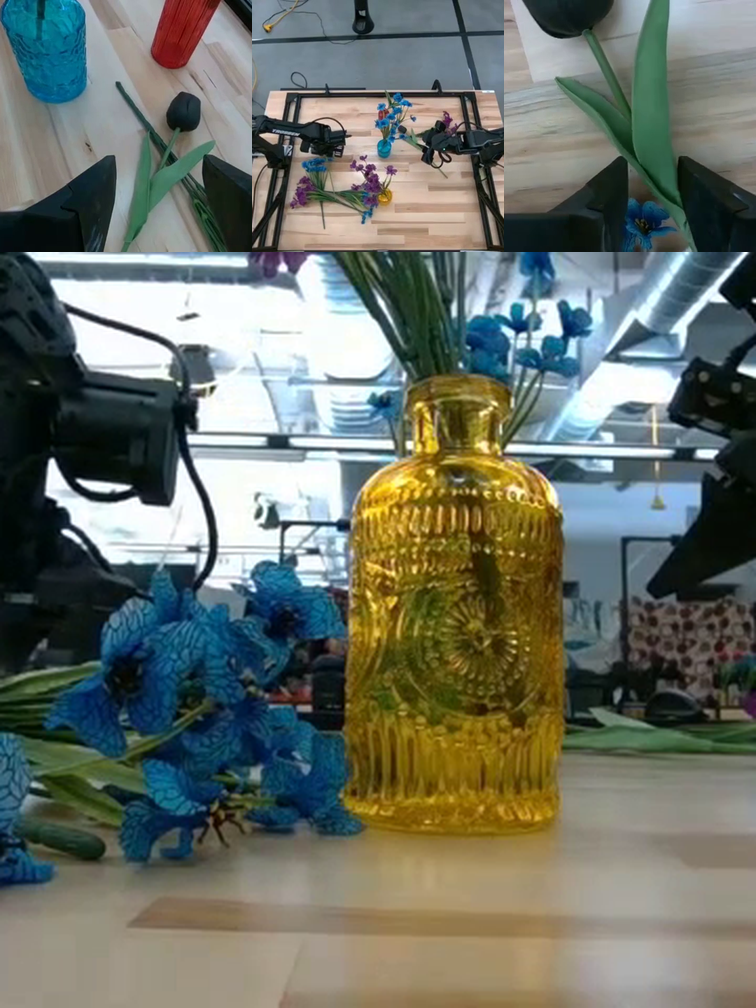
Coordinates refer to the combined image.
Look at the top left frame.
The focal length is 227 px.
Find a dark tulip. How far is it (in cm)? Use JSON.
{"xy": [183, 112], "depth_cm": 22.4}
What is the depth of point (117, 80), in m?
0.263
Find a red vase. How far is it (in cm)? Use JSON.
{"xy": [181, 31], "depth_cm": 24.4}
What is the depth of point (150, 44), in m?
0.301
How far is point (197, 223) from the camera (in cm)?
20.4
